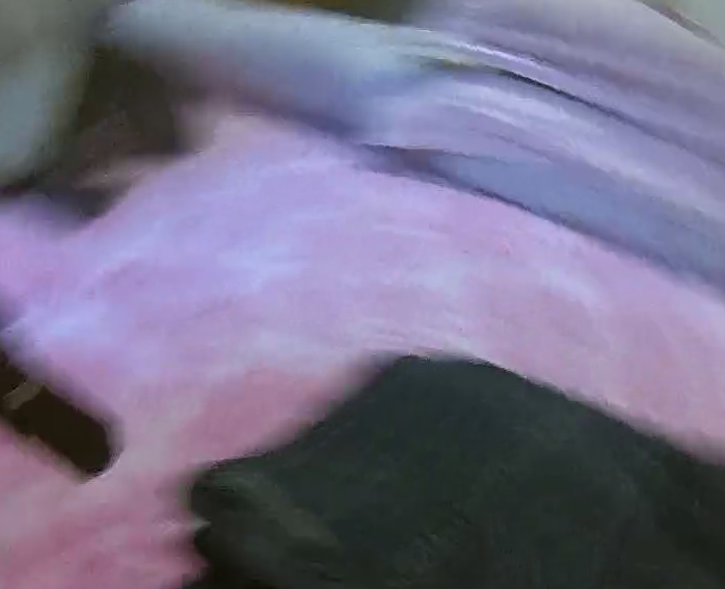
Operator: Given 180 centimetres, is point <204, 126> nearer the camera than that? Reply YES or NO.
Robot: YES
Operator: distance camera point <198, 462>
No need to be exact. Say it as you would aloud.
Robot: Thirty-six centimetres
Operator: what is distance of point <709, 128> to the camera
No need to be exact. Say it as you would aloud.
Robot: Sixty-nine centimetres
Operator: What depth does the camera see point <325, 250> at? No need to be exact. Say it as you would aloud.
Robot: Sixty-three centimetres
